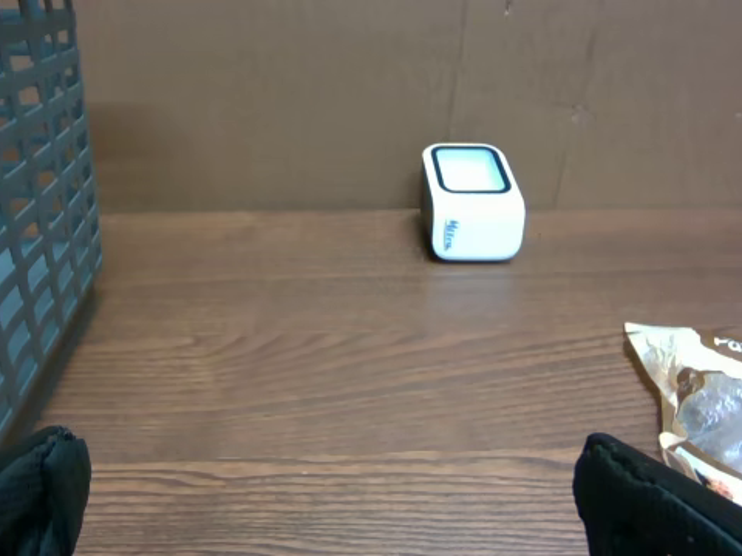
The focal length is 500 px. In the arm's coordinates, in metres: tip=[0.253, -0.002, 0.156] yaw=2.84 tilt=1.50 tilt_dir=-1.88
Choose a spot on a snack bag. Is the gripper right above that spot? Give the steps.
Snack bag: at (736, 403)
Where the gripper would land: below the image
Offset right in the image ~ 0.235 m
Offset up in the image ~ 0.141 m
Image right, in the arm's axes = (cos(yaw), sin(yaw)) = (cos(2.84), sin(2.84)) = (-0.955, 0.297)
Image up, in the arm's axes = (-sin(yaw), cos(yaw)) = (-0.297, -0.955)
Move = offset right * image right + offset up * image up = 0.235 * (-0.955, 0.297) + 0.141 * (-0.297, -0.955) = (-0.266, -0.065) m
New position = tip + move = (0.253, -0.002) + (-0.266, -0.065) = (-0.013, -0.067) m
Distance to move = sqrt((-0.266)**2 + (-0.065)**2) = 0.274 m
Lined up (within 0.02 m)? 0.274 >= 0.02, so no
